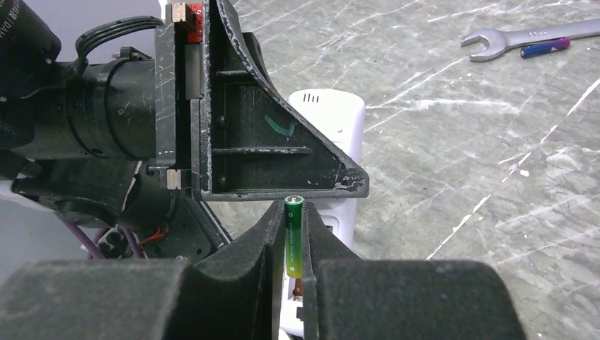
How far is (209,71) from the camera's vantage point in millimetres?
144

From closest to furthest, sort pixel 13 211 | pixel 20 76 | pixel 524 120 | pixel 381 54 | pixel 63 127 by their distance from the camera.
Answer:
pixel 20 76 < pixel 63 127 < pixel 524 120 < pixel 381 54 < pixel 13 211

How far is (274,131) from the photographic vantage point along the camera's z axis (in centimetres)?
15.8

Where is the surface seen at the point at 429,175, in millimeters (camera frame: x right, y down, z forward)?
(126, 7, 310)

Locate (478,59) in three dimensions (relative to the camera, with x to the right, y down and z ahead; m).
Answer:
(0.198, -0.124, 0.348)

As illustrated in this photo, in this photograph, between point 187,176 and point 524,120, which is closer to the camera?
point 187,176

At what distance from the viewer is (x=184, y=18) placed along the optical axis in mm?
143

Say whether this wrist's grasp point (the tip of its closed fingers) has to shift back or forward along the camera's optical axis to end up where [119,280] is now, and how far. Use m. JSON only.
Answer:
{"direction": "back", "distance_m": 0.117}

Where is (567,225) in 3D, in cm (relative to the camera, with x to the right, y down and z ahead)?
(22.3, 4.8, 25.8)

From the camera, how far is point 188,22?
14.6cm

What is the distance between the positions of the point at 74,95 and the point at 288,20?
0.384 m

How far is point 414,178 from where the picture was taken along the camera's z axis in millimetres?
314

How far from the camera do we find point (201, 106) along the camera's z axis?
0.475 feet

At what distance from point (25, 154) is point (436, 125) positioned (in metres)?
0.348

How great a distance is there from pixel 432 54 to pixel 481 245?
230mm

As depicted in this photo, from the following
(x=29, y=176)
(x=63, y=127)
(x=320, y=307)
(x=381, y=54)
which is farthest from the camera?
(x=381, y=54)

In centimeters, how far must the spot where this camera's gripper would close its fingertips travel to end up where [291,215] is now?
3.0

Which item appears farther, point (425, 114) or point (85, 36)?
point (425, 114)

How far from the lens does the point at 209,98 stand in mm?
144

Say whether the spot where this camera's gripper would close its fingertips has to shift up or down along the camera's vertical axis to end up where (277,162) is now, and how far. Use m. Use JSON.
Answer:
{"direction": "up", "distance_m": 0.022}

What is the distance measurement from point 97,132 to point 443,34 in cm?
38.7

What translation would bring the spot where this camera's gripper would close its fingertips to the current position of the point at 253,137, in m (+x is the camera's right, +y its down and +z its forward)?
(-0.021, -0.035, 0.009)

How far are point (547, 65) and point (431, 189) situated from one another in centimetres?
18.8

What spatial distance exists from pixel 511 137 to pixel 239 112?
0.916 feet

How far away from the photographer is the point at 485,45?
0.356 m

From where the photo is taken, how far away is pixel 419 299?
3.1 centimetres

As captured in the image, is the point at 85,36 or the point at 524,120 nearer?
the point at 85,36
